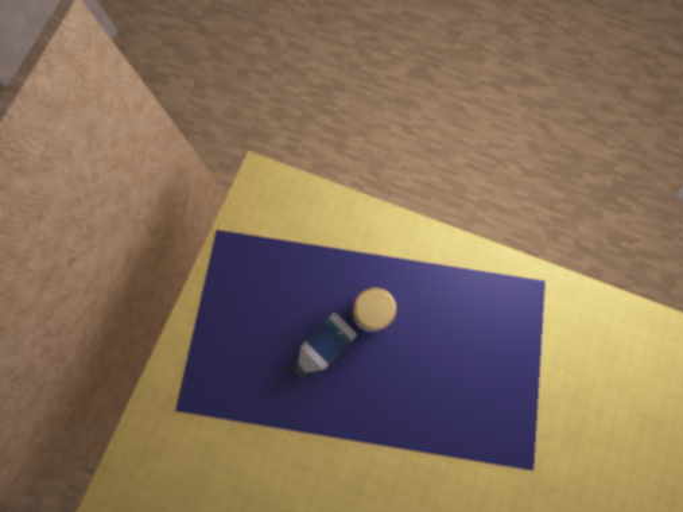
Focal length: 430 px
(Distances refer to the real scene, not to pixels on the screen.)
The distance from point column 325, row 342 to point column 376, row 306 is 12.1 centimeters.
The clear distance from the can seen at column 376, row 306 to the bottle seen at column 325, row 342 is 1.6 centimeters.
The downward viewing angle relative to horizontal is 78°.
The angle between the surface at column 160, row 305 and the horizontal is 90°.
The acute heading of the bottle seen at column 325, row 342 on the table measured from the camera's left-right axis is 45°.
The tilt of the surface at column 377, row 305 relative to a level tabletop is 0°.
